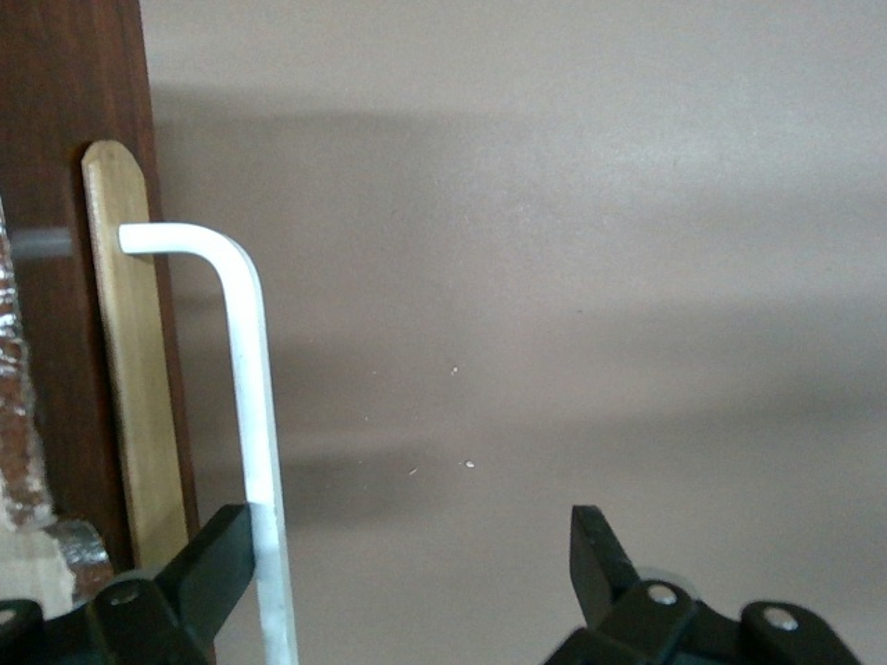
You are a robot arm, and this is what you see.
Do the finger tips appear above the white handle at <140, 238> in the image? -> No.
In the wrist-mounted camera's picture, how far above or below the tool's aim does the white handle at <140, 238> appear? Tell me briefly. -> 9.0cm up in the wrist view.
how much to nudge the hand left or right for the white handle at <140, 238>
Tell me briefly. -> About 7.0cm to the left, I think.
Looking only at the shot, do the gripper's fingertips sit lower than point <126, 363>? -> Yes.
